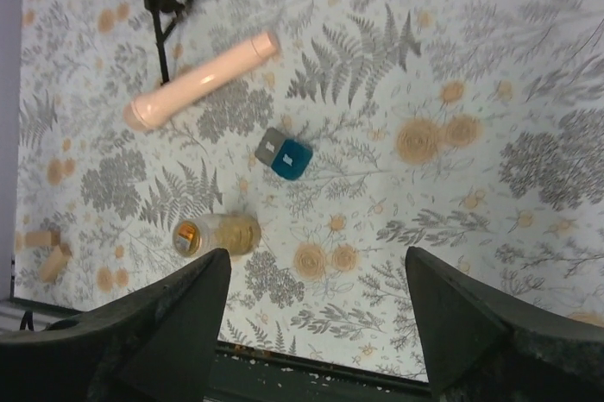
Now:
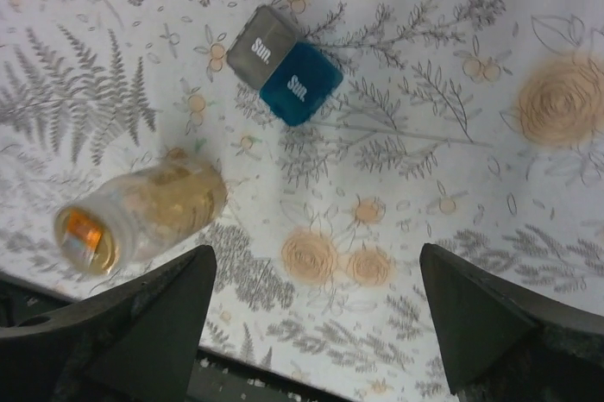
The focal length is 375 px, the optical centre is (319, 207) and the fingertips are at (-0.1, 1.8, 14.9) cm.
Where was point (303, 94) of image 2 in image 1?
[290, 162]
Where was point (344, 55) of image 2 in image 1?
[312, 143]
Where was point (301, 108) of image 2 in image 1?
[290, 169]
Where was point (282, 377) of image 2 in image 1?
[304, 359]
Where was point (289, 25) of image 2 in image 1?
[281, 133]
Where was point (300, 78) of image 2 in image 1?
[288, 154]
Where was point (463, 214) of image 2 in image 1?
[387, 211]
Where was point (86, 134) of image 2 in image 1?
[186, 215]
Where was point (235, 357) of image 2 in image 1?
[272, 350]
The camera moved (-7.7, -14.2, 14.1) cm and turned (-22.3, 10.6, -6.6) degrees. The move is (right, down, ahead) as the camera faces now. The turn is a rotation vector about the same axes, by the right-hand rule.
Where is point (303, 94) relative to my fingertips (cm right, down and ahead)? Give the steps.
Match in image 1: (290, 162)
Lens distortion: small
With the camera's turn undone = (290, 162) rotated by (22.3, -10.6, 6.6) degrees = (224, -15)
Parallax in y = -15 − 94 = -109 px
Pixels from centre = -15 − 207 = -222 px
Depth = (focal length × move down − pixels from centre × move ahead) ÷ parallax = (375 × (-14.2) − (-222) × 14.1) ÷ (-109) = (-5325 − (-3130.2)) ÷ (-109) = -2194.8 ÷ (-109) = 20.1 cm
Right of the camera = (x − centre x) × depth ÷ focal length = (303 − 319) × 20.1 ÷ 375 = -0.9 cm
Down from the camera = (y − centre y) × depth ÷ focal length = (94 − 207) × 20.1 ÷ 375 = -6.1 cm
Offset = (right, down, depth) − fingertips = (-0.9, -6.1, 20.1) − (-0.1, 1.8, 14.9) = (-0.8, -7.9, 5.2) cm
Between the fingers? no
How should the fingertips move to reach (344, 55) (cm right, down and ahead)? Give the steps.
Match in image 1: (312, 143)
Lens distortion: small
With the camera's turn undone = (312, 143) rotated by (22.3, -10.6, 6.6) degrees = (252, -36)
Parallax in x = 252 − 344 = -92 px
Pixels from centre = 252 − 319 = -67 px
Depth = (focal length × move right − pixels from centre × move ahead) ÷ parallax = (375 × (-7.7) − (-67) × 14.1) ÷ (-92) = (-2887.5 − (-944.7)) ÷ (-92) = -1942.8 ÷ (-92) = 21.1 cm
Right of the camera = (x − centre x) × depth ÷ focal length = (344 − 319) × 21.1 ÷ 375 = 1.4 cm
Down from the camera = (y − centre y) × depth ÷ focal length = (55 − 207) × 21.1 ÷ 375 = -8.6 cm
Offset = (right, down, depth) − fingertips = (1.4, -8.6, 21.1) − (-0.1, 1.8, 14.9) = (1.5, -10.4, 6.2) cm
Between the fingers? no
